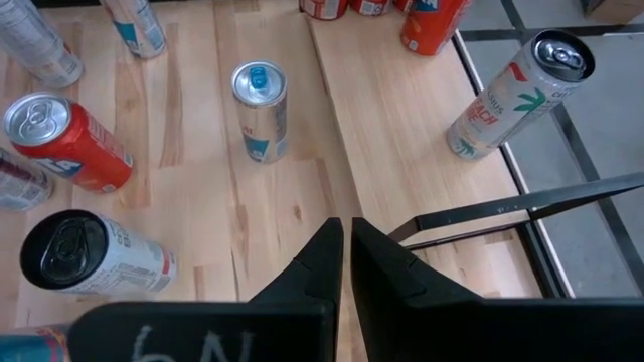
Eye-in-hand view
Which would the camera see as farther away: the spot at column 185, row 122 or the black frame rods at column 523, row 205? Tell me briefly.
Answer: The spot at column 185, row 122 is the farther one.
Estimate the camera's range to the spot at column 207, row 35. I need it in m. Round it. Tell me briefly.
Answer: About 0.48 m from the camera.
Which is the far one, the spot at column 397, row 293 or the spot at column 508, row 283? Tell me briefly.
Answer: The spot at column 508, row 283 is more distant.
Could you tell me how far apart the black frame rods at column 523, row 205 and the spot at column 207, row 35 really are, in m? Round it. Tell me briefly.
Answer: About 0.46 m, straight-line.
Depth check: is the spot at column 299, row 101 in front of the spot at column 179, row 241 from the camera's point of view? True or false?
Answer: False.
